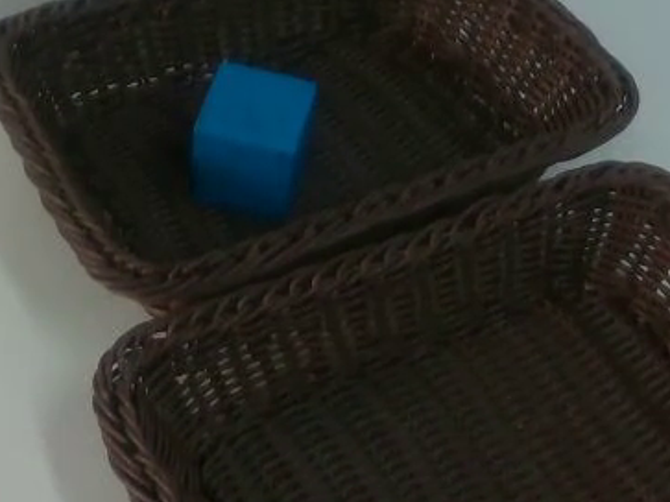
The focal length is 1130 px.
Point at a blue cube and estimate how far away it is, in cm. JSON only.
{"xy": [253, 122], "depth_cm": 53.0}
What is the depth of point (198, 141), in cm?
53.1
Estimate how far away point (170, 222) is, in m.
0.56
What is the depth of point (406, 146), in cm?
60.2
